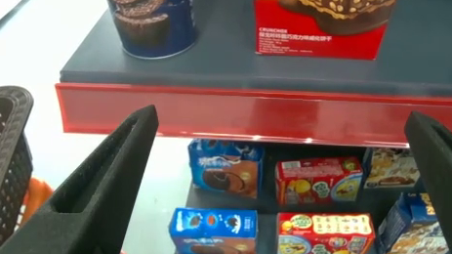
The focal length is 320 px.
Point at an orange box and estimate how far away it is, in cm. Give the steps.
Location: (335, 235)
Endpoints: (278, 235), (374, 236)
Apparent size = sqrt((374 - 278)^2 + (236 - 235)^2) = 96 px
True size: about 14.8 cm
Depth = focal length * true size / apparent size = 320 * 14.8 / 96 = 49.3 cm
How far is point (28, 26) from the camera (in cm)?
205.6
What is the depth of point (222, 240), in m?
0.505
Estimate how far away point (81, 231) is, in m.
0.072
